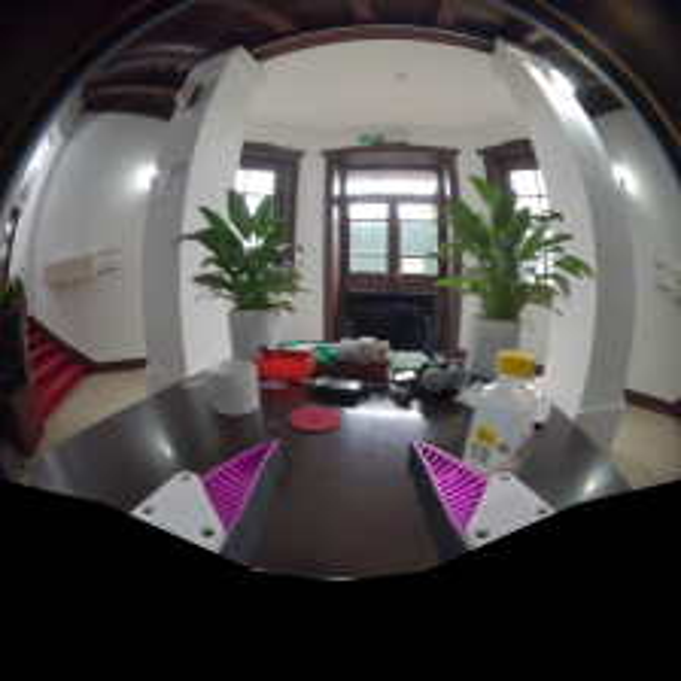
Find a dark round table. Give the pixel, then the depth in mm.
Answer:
(342, 457), 332 mm

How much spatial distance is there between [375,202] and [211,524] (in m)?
4.002

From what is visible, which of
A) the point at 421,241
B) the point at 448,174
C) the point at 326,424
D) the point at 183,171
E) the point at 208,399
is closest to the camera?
the point at 326,424

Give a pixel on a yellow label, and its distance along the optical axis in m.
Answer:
[484,436], 0.214 m

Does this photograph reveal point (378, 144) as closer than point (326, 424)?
No

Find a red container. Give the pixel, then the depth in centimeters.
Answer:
(287, 369), 61.8 centimeters

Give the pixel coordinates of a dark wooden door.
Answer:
(390, 238)

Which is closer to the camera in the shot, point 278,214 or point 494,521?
point 494,521

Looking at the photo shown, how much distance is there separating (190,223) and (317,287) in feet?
8.183

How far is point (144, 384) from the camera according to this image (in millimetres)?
2254

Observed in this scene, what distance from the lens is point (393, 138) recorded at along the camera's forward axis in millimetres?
2863

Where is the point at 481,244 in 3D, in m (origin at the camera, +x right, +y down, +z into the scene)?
(0.366, -0.247, 0.592)

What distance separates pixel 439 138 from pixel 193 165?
3.241 m

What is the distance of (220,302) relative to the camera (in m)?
1.519

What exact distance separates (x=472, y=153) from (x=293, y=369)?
3.765 metres

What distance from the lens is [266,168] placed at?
10.588 feet

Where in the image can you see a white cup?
[235, 387]

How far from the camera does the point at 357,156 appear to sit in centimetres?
311.0

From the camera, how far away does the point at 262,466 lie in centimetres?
11.5

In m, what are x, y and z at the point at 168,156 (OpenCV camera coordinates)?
(-1.115, -1.182, 1.098)

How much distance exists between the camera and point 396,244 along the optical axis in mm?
3544

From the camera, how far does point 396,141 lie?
286.5cm
